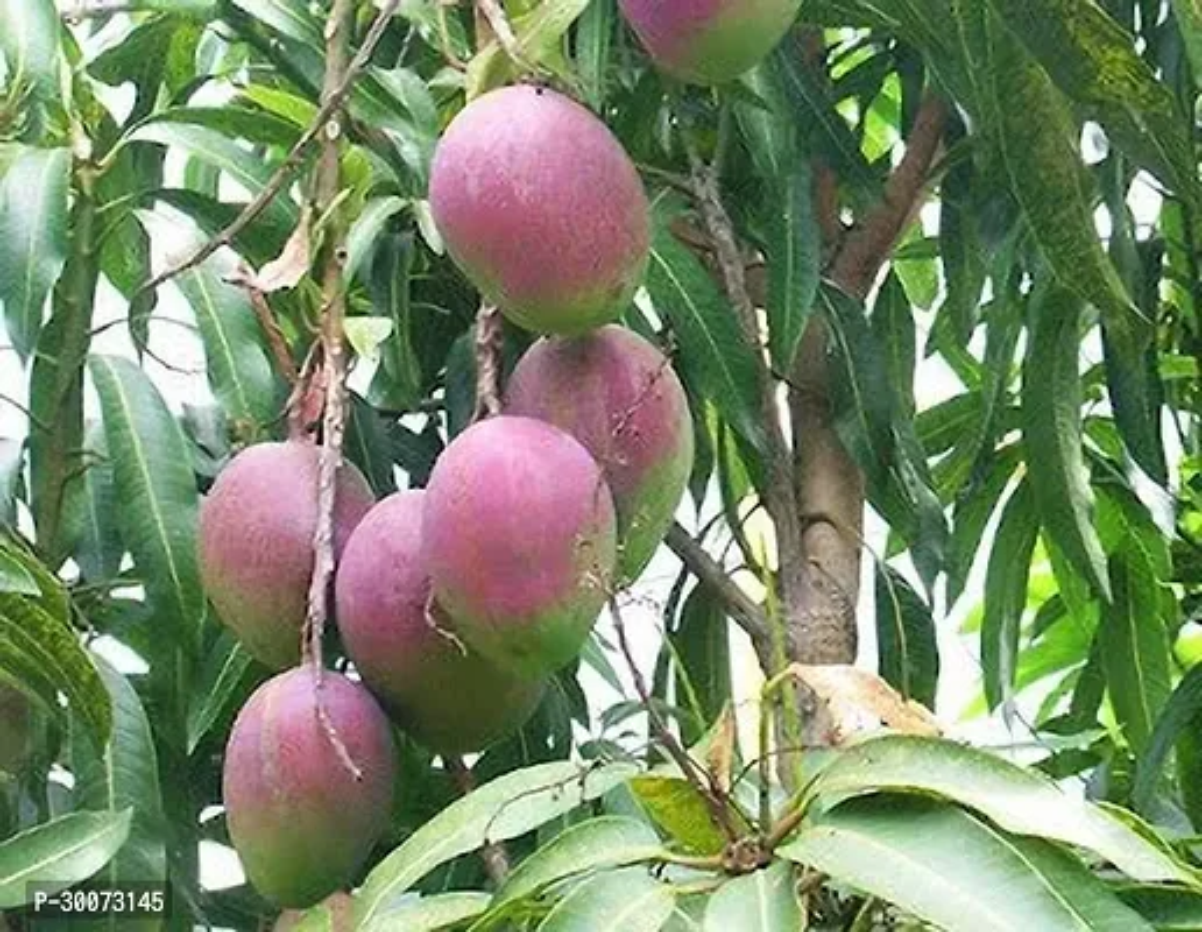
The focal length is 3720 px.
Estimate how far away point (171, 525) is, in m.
2.01
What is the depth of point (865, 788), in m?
1.64
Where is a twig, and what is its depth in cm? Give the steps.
Pixel: (769, 399)
Edge pixels: (686, 133), (783, 660)
Size in pixels = sqrt((783 - 686)^2 + (660 - 133)^2) = 536 px
Actual size: about 29.5 cm
Depth = focal length * actual size / size in pixels = 3720 * 29.5 / 536 = 204.7 cm
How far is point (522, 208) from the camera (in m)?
1.68
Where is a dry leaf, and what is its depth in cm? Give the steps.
Pixel: (865, 702)
Edge pixels: (790, 672), (942, 732)
Size in pixels = sqrt((942 - 790)^2 + (732 - 672)^2) = 163 px
Actual size: about 7.5 cm
Depth = focal length * actual size / size in pixels = 3720 * 7.5 / 163 = 171.2 cm
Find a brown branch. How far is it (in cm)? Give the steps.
Pixel: (816, 413)
Edge pixels: (807, 660), (932, 96)
Size in pixels = sqrt((932 - 807)^2 + (660 - 96)^2) = 578 px
Actual size: about 33.0 cm
Depth = focal length * actual size / size in pixels = 3720 * 33.0 / 578 = 212.4 cm
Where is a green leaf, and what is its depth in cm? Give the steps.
Pixel: (995, 798)
Edge pixels: (846, 751), (1191, 872)
Size in pixels = sqrt((1191 - 846)^2 + (872 - 751)^2) = 366 px
Actual size: about 15.8 cm
Depth = focal length * actual size / size in pixels = 3720 * 15.8 / 366 = 160.6 cm
